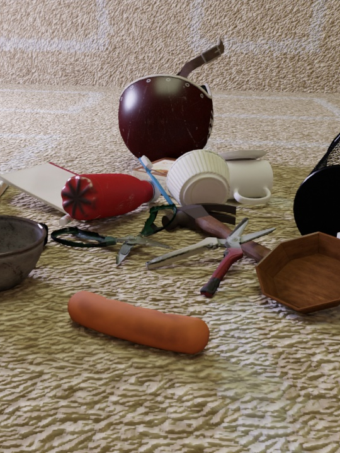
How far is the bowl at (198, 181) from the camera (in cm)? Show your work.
Edges: (166, 177), (229, 177)
Actual span across the view ≈ 11.1 cm
Apparent span = 229 - 166 = 63 px
Focal length ≈ 580 px
Distance = focal length × actual span / apparent span = 580 × 11.1 / 63 = 102.2 cm
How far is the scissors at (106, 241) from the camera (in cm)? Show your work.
Edges: (52, 239), (176, 209)
Actual span across the view ≈ 19.8 cm
Apparent span = √((176 - 52)² + (239 - 209)²) = 128 px
Distance = focal length × actual span / apparent span = 580 × 19.8 / 128 = 89.7 cm
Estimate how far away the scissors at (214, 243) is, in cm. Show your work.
Edges: (147, 267), (275, 228)
Actual span across the view ≈ 18.5 cm
Apparent span = √((275 - 147)² + (267 - 228)²) = 134 px
Distance = focal length × actual span / apparent span = 580 × 18.5 / 134 = 80.1 cm
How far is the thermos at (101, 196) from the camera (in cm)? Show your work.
Edges: (62, 200), (154, 188)
Actual span across the view ≈ 16.0 cm
Apparent span = √((154 - 62)² + (200 - 188)²) = 93 px
Distance = focal length × actual span / apparent span = 580 × 16.0 / 93 = 99.8 cm
